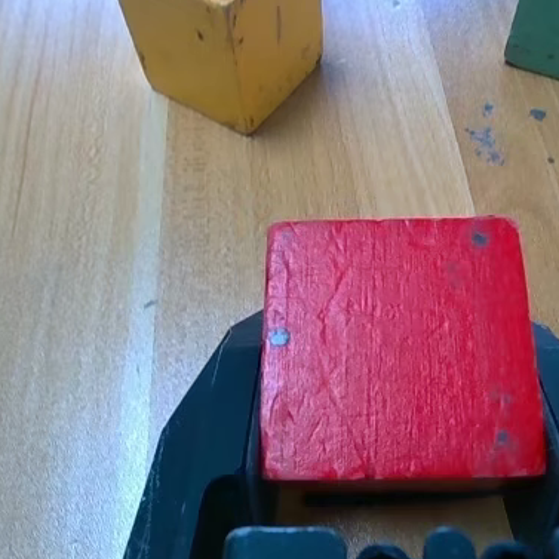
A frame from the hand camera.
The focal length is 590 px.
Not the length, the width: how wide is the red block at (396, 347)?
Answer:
Roughly 4 centimetres
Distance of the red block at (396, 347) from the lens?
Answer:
Roughly 8 centimetres
